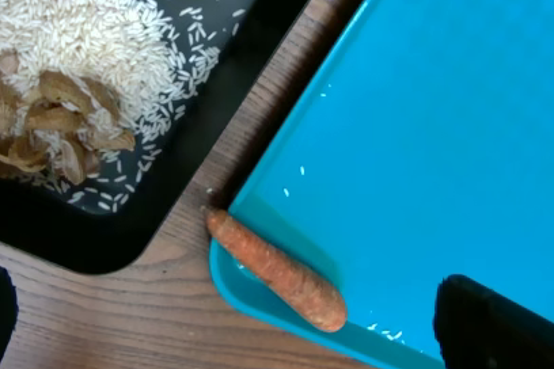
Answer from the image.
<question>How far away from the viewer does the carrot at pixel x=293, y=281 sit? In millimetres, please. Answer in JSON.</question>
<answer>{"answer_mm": 243}</answer>
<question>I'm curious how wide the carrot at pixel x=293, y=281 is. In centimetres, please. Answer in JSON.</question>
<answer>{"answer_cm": 1.9}</answer>
